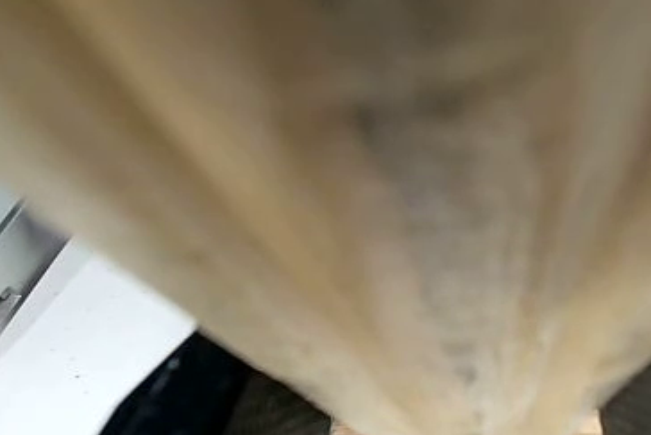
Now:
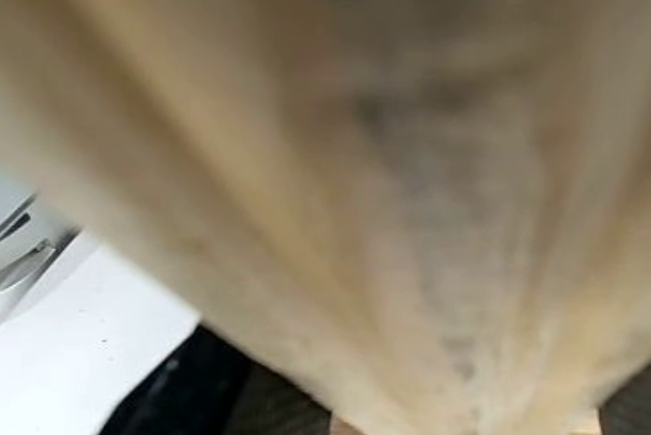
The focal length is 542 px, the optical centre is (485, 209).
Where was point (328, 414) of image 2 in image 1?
on the gripper
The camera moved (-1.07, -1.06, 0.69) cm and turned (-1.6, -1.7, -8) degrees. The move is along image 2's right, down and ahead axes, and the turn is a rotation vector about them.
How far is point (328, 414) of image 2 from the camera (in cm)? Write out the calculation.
In image 1: it moves with the camera, so can't triangulate
Estimated depth ≈ 8.4 cm
